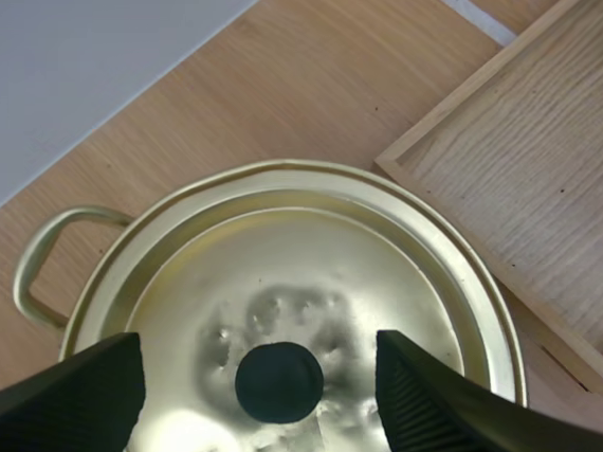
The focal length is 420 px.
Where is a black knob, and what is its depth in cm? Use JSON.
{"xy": [279, 381], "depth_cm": 12.9}
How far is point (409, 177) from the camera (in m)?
0.218
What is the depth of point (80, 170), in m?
0.261
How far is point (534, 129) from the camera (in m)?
0.234
